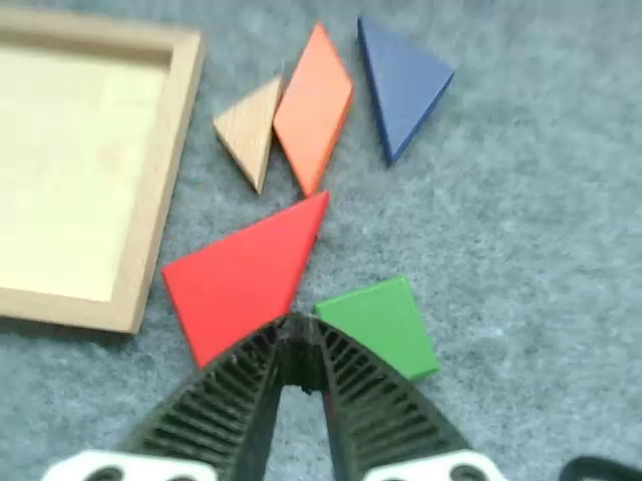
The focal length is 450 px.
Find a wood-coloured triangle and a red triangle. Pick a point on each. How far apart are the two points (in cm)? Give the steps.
Wood-coloured triangle: at (244, 127), depth ~ 17.5 cm
Red triangle: at (228, 288), depth ~ 16.0 cm
Gap in the image plane ~ 6.1 cm
Depth gap = 17.5 - 16.0 = 1.5 cm
Total distance = sqrt(gap in the image plane**2 + depth gap**2) = sqrt(6.1**2 + 1.5**2) = 6.3 cm
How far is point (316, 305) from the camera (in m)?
0.161
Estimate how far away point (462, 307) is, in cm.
17.1
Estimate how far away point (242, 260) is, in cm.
16.2
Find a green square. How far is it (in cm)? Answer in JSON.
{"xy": [377, 315], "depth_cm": 16.0}
